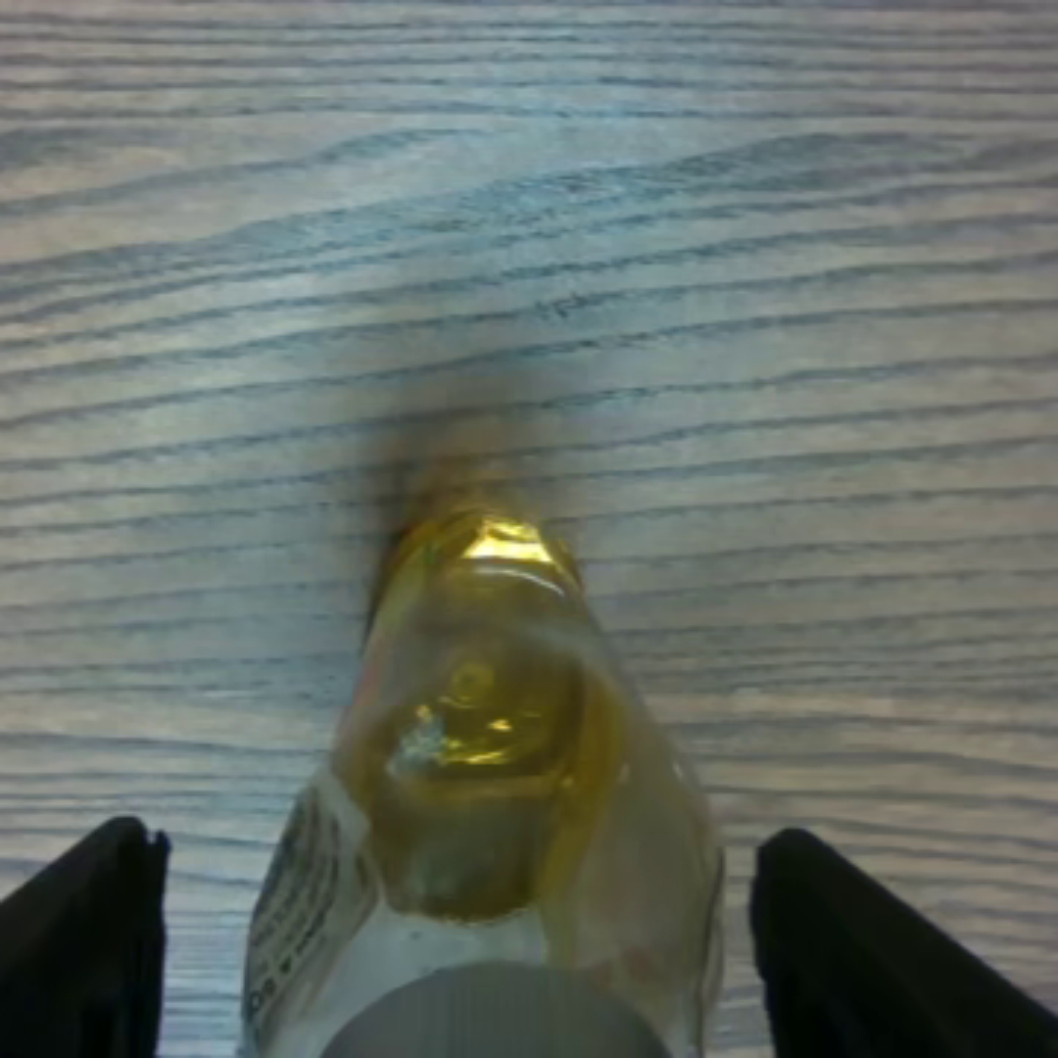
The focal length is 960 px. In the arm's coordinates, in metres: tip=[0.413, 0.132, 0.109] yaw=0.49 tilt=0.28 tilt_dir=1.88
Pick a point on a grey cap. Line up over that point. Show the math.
Grey cap: pixel (498, 1009)
Going straight down, the gripper lands at: (483, 875)
Gap right in the picture ≈ 0.000 m
Gap up in the picture ≈ 0.006 m, ignoring height (the point only appears below the landing spot because of the viewpoint)
Picture right, in the arm's axes = (cos(yaw), sin(yaw)) = (cos(0.49), sin(0.49)) = (0.882, 0.471)
Picture up, in the arm's axes = (-sin(yaw), cos(yaw)) = (-0.471, 0.882)
Move = gap right × picture right + gap up × picture up = 0.000 × (0.882, 0.471) + 0.006 × (-0.471, 0.882) = (-0.003, 0.005) m
Goal = tip + move = (0.413, 0.132) + (-0.003, 0.005) = (0.410, 0.137) m
Distance to move = √((-0.003)² + 0.005²) = 0.006 m
Lined up already (within 0.02 m)? 0.006 < 0.02, so yes
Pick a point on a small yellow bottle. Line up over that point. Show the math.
Small yellow bottle: pixel (498, 841)
Going straight down, the gripper lands at: (483, 875)
Gap right in the picture ≈ 0.000 m
Gap up in the picture ≈ 0.013 m
Picture right, in the arm's axes = (cos(yaw), sin(yaw)) = (cos(0.49), sin(0.49)) = (0.882, 0.471)
Picture up, in the arm's axes = (-sin(yaw), cos(yaw)) = (-0.471, 0.882)
Move = gap right × picture right + gap up × picture up = 0.000 × (0.882, 0.471) + 0.013 × (-0.471, 0.882) = (-0.006, 0.011) m
Goal = tip + move = (0.413, 0.132) + (-0.006, 0.011) = (0.407, 0.143) m
Distance to move = √((-0.006)² + 0.011²) = 0.013 m
Lined up already (within 0.02 m)? 0.013 < 0.02, so yes
